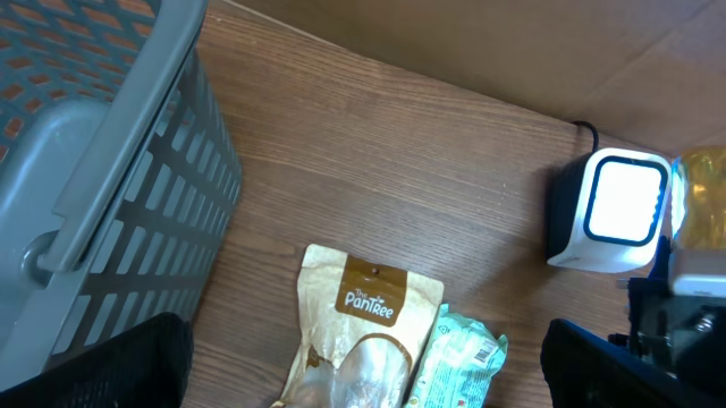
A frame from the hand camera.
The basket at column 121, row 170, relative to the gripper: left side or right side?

Left

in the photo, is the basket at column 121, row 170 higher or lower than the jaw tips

Higher

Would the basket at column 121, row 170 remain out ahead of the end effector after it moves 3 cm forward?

Yes

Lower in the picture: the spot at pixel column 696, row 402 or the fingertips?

The spot at pixel column 696, row 402

